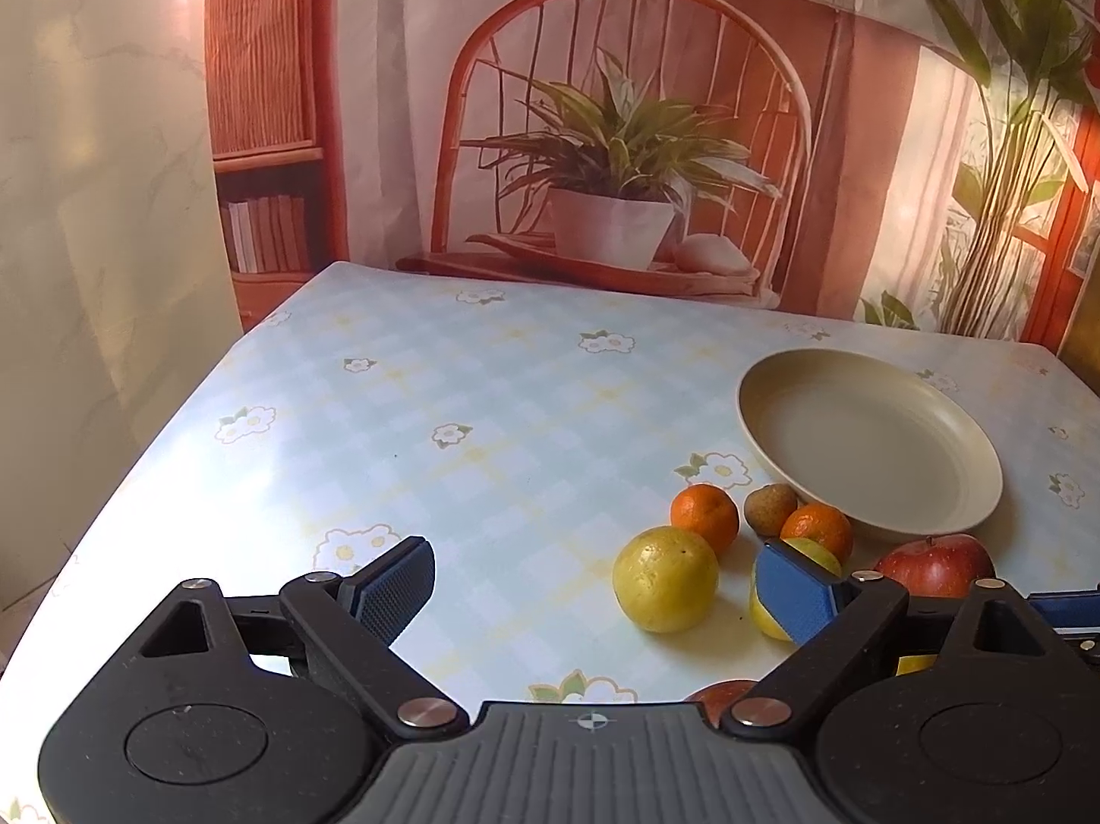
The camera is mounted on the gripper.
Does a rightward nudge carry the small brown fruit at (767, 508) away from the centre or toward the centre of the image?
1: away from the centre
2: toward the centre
1
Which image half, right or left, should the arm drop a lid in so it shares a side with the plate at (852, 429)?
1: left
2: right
2
